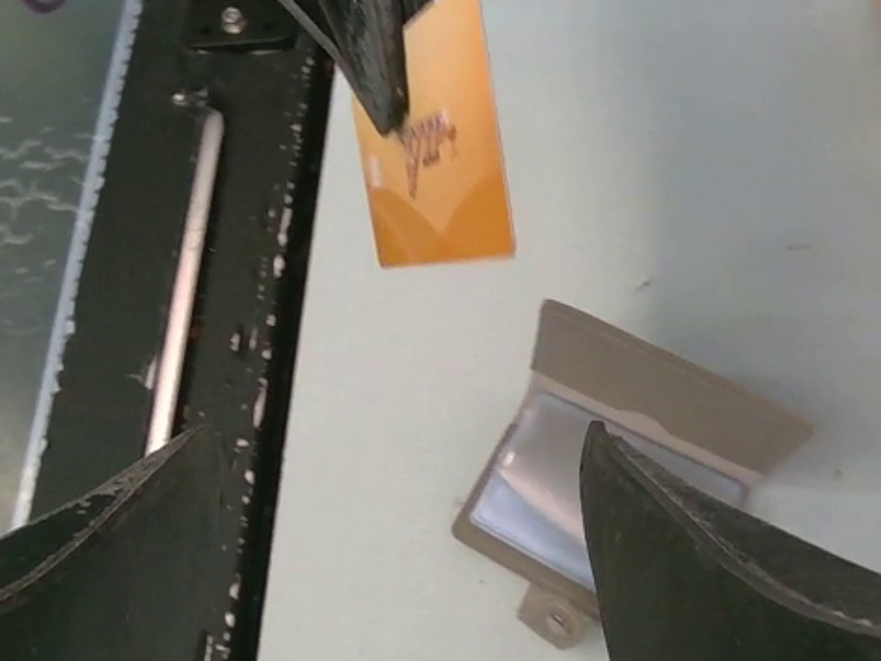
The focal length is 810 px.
Distance between end-effector fingertips and the yellow-orange card? Round it.
I estimate 7 centimetres.
